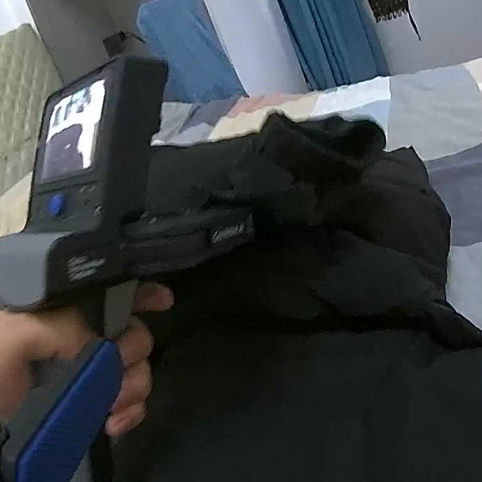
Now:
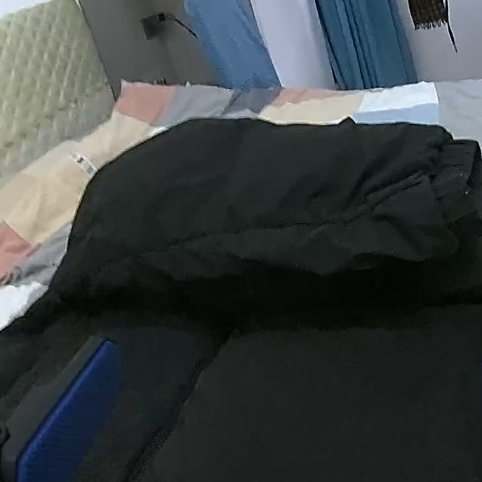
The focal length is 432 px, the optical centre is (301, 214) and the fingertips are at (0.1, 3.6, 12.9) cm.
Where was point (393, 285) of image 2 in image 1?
[311, 306]
